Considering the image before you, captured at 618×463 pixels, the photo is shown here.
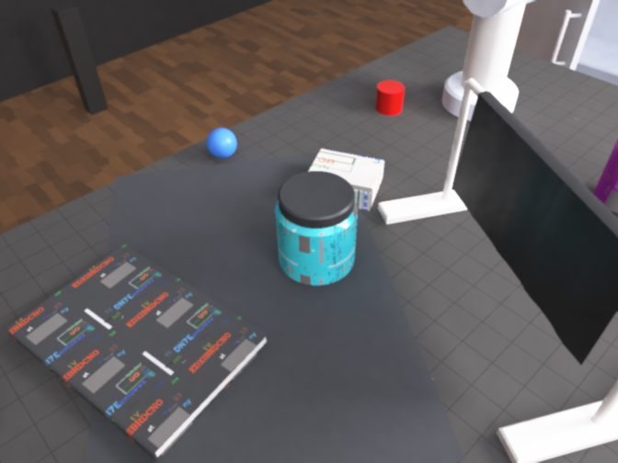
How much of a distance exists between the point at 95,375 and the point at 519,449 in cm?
36.0

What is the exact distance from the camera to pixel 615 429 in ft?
1.412

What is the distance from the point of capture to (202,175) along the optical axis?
2.303ft

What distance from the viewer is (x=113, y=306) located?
20.77 inches

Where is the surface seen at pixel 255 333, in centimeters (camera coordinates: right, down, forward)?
(-5.0, 9.6, 50.1)

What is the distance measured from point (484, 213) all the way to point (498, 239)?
3.4 cm

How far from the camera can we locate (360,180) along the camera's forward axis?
64.5 centimetres

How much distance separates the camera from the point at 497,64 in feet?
2.445

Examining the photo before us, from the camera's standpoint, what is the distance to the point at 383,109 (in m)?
0.803

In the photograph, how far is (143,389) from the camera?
0.460 meters

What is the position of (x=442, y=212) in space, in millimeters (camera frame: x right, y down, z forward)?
(160, -23, 638)

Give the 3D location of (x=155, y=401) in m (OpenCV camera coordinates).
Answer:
(-0.129, 0.144, 0.452)

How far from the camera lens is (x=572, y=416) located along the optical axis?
0.439 m

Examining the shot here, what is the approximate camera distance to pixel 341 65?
273.8 cm
